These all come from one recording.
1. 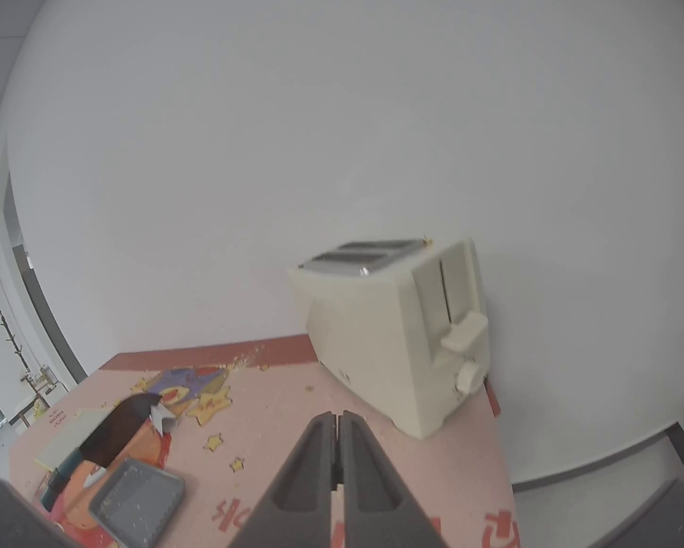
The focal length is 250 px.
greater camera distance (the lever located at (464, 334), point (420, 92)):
point (420, 92)
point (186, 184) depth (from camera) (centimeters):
42.5
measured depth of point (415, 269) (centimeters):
17.3
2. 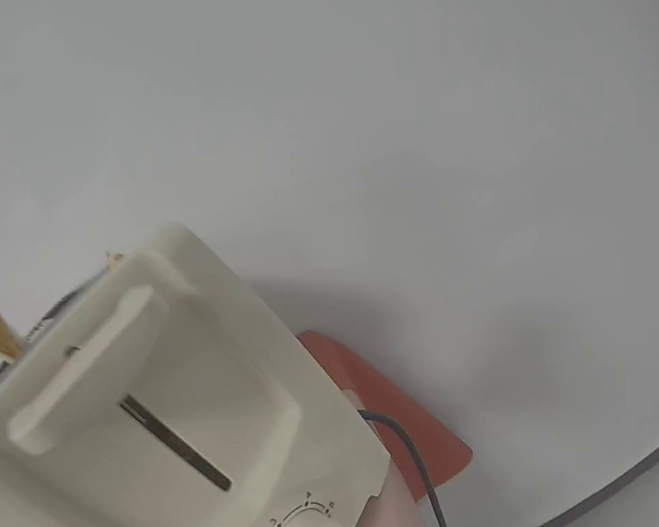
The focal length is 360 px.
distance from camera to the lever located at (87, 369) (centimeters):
6.6
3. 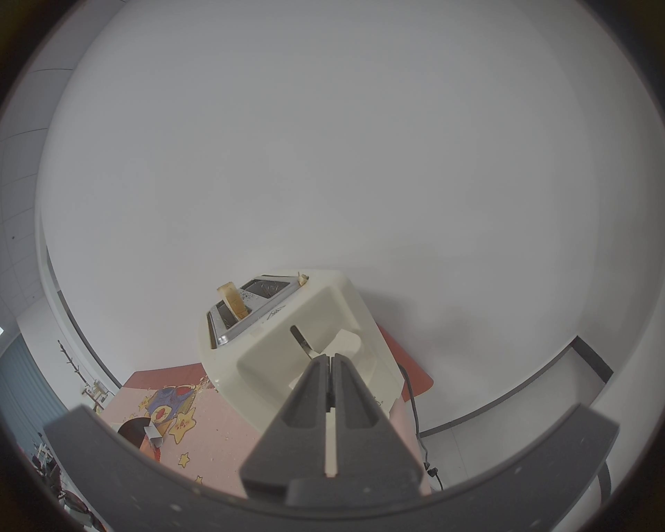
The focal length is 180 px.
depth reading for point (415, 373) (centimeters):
33.9
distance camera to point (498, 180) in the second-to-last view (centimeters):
30.2
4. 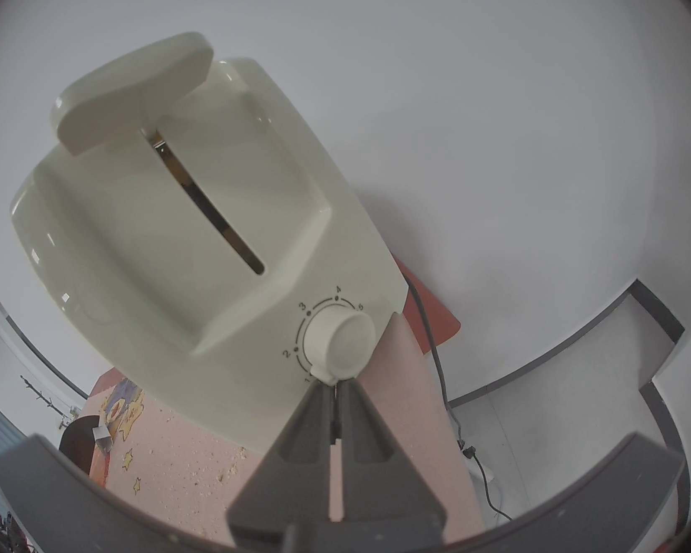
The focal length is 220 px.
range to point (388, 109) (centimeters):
19.2
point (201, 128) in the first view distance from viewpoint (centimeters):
37.9
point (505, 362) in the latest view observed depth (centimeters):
52.1
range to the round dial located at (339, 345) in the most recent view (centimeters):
8.1
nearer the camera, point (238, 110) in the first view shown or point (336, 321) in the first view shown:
point (336, 321) in the first view shown
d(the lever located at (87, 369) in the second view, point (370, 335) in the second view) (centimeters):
28.2
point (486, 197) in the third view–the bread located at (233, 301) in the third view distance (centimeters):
37.3
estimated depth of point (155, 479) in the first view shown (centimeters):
19.5
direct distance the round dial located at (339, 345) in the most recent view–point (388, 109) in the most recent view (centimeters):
23.8
